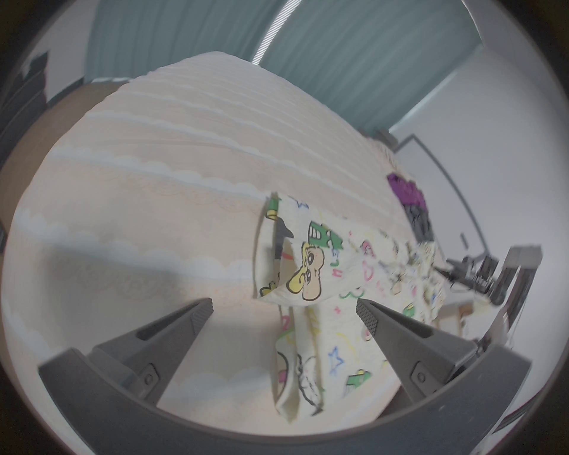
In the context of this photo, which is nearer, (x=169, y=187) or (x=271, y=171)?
(x=169, y=187)

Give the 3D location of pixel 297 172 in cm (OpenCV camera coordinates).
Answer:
(2.0, -8.0, 21.5)

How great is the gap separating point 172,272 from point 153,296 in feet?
0.062

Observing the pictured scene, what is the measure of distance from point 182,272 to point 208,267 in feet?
0.058

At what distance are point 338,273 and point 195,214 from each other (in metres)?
0.126

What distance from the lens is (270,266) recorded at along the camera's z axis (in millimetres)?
120

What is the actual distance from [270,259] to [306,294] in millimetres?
40

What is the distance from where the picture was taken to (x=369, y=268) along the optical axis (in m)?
0.142

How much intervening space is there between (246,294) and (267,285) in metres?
0.017

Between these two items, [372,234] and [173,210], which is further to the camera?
[372,234]

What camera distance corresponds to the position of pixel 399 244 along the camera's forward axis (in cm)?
30.8

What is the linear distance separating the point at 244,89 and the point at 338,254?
45.2 centimetres

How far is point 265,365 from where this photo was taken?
8.0 cm

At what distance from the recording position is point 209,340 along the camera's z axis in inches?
2.89

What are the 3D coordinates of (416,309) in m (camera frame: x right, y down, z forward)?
(0.239, 0.148, 0.201)

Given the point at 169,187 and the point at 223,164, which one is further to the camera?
the point at 223,164

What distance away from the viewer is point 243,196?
0.140 meters

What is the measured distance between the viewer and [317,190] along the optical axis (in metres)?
0.220

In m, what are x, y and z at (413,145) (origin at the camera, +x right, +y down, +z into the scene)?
(1.474, -0.928, 1.276)

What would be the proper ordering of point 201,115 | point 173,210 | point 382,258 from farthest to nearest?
point 382,258 > point 201,115 > point 173,210

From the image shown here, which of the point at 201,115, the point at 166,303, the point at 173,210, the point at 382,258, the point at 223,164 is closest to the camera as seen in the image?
the point at 166,303

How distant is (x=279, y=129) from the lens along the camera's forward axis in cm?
26.4

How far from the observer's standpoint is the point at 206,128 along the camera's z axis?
0.526ft
